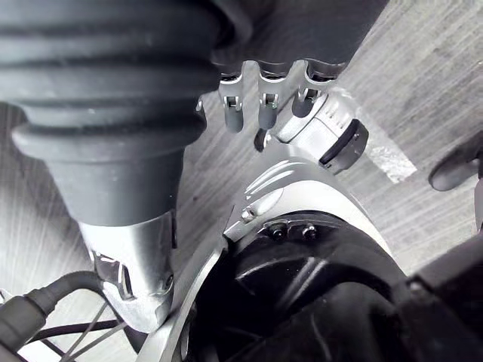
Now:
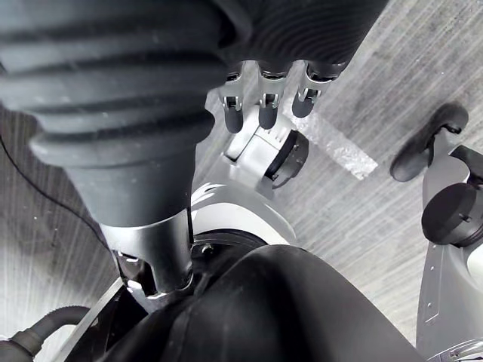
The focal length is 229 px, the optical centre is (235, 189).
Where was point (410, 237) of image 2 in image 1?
[435, 250]
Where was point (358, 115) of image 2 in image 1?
[406, 114]
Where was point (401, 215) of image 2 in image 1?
[430, 226]
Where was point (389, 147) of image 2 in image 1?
[432, 152]
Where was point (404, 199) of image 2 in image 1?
[437, 209]
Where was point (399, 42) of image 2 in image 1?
[464, 41]
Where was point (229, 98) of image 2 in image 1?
on the gripper
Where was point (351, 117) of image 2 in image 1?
[398, 115]
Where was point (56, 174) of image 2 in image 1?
hidden
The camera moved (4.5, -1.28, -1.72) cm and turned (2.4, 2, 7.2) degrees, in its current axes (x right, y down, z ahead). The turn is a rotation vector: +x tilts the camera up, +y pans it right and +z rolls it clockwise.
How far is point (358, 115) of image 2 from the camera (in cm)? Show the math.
In image 1: (406, 114)
Lens distortion: small
Corrected for the turn = (406, 114) rotated by (-2.4, -2, -7.2) degrees = (382, 107)
Shift in x = 382 - 358 = 24 px
Pixels from centre = 382 - 235 = 147 px
Depth = (focal length * move right - pixels from centre * move ahead) / shift = (229 * 4.5 - 147 * (-1.72)) / 24 = (1030.5 - (-252.84)) / 24 = 1283.34 / 24 = 53.5 cm
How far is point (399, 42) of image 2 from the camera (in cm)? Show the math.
In image 1: (464, 41)
Lens distortion: too large to triangulate
Estimated depth ~ 46.6 cm
